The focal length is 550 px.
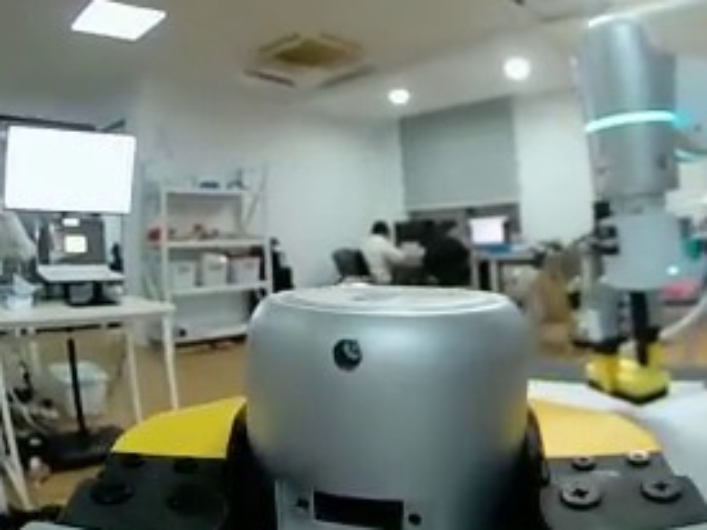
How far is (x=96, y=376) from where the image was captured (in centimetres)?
269.1

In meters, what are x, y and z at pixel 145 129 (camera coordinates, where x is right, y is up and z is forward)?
(-1.997, 1.213, 4.801)

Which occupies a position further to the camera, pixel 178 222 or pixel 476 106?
pixel 476 106

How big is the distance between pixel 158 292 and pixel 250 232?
122.8 cm

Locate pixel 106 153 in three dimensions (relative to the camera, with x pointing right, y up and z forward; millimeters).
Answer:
(-1134, 469, 2272)

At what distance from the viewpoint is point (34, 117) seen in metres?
4.954

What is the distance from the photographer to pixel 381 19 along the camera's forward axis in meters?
3.790

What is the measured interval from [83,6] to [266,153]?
8.999 feet

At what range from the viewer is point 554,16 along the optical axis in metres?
3.665

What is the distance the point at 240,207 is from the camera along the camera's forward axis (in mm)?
5518

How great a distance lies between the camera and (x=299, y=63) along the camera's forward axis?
466.6cm

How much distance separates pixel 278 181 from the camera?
5743 mm

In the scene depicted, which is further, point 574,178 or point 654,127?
point 574,178

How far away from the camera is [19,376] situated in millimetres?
2703

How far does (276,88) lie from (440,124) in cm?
193.6

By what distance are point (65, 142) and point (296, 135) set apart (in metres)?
3.901

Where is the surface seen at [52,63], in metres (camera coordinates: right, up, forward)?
(-2.758, 1.682, 4.131)

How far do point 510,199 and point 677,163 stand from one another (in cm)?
534.8

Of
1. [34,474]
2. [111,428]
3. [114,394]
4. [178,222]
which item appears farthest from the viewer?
[178,222]

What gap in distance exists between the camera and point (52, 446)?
215.5 centimetres

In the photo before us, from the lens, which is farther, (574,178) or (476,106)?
(476,106)

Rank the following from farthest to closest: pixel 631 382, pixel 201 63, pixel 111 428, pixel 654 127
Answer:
pixel 201 63, pixel 111 428, pixel 631 382, pixel 654 127

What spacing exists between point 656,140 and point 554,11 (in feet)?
12.461
